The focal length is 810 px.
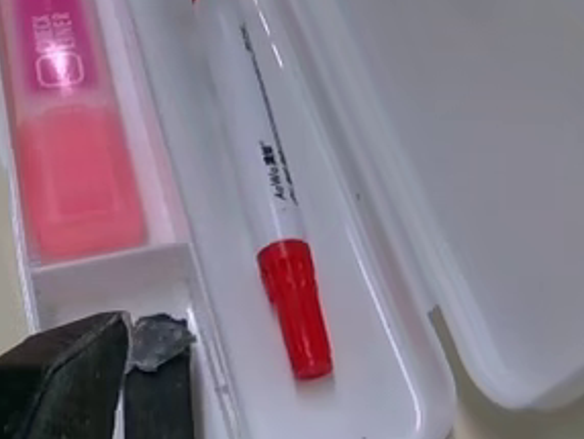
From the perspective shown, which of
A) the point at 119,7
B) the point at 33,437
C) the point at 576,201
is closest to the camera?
the point at 33,437

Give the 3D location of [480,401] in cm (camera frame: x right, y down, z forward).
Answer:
(4.5, 4.3, 18.9)

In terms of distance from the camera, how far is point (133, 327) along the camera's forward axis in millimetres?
183

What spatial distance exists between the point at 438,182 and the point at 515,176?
26 millimetres

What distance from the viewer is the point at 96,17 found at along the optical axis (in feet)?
0.770

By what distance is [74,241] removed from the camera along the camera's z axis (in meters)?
0.188

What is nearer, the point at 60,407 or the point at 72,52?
the point at 60,407

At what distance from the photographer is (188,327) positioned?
0.189m

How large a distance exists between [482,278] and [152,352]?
75mm

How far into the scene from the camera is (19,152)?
19.7cm

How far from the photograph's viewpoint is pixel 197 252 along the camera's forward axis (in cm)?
20.0

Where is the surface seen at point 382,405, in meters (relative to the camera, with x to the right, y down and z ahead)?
(0.021, 0.043, 0.185)

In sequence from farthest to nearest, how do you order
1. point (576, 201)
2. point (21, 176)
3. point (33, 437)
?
1. point (21, 176)
2. point (576, 201)
3. point (33, 437)

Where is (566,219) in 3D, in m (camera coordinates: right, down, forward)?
(0.054, 0.000, 0.157)

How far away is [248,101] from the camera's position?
0.223 m

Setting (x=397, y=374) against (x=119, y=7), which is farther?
(x=119, y=7)

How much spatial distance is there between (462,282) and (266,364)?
1.94 inches

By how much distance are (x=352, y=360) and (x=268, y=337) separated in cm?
2.0

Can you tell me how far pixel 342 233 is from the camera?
8.20 inches

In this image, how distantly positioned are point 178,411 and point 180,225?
0.170 feet

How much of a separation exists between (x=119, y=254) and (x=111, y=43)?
0.075m

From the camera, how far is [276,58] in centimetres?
24.0

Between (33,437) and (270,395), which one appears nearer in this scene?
(33,437)
